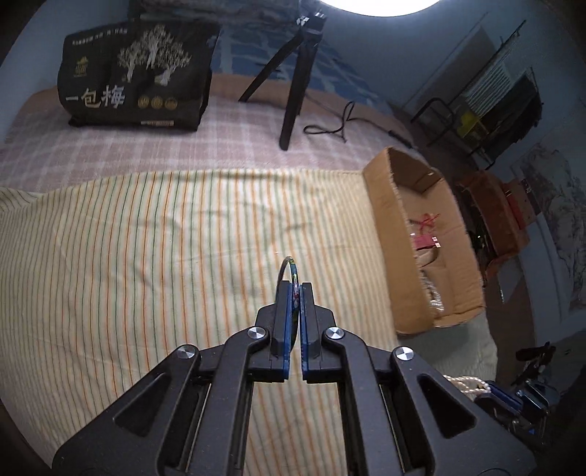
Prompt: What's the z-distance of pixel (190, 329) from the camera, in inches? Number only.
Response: 6.4

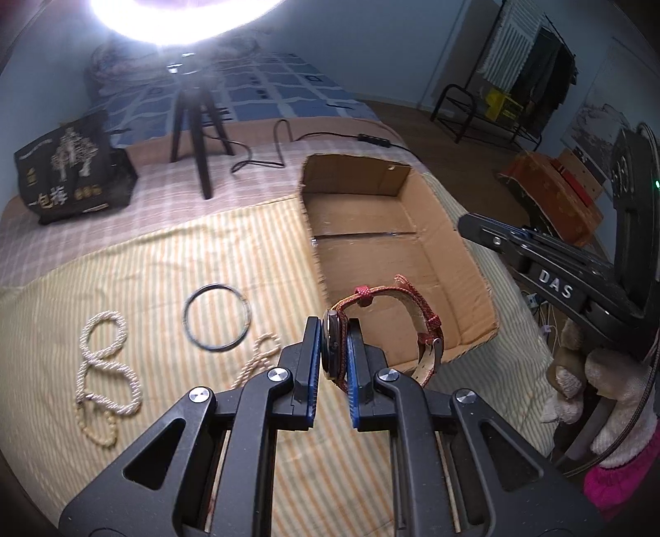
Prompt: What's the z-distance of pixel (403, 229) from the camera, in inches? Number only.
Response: 13.4

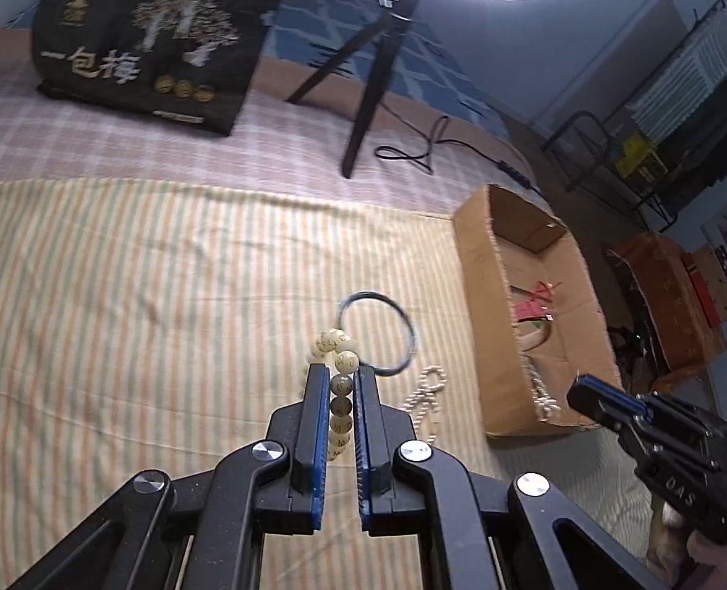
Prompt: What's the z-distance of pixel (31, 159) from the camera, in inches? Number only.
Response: 8.3

